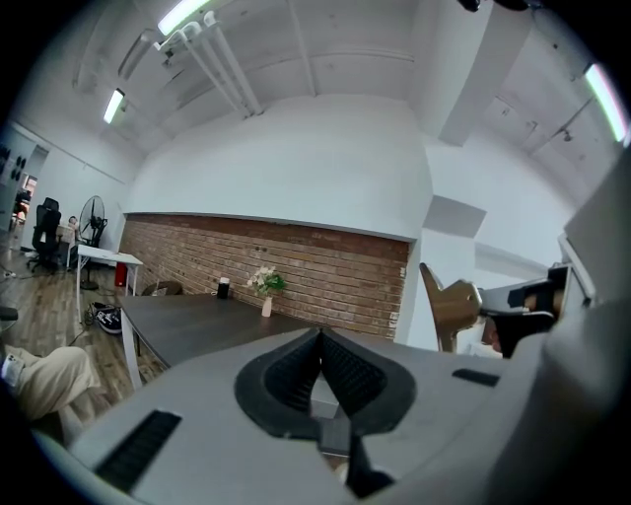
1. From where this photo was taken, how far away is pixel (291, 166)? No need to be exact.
109 cm
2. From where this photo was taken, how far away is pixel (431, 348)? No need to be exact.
66 cm
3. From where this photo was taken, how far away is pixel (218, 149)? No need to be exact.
133 cm
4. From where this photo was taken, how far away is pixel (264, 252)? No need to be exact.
114 cm
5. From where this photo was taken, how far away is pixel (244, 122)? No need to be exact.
135 cm
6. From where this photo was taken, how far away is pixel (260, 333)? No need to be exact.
64 cm
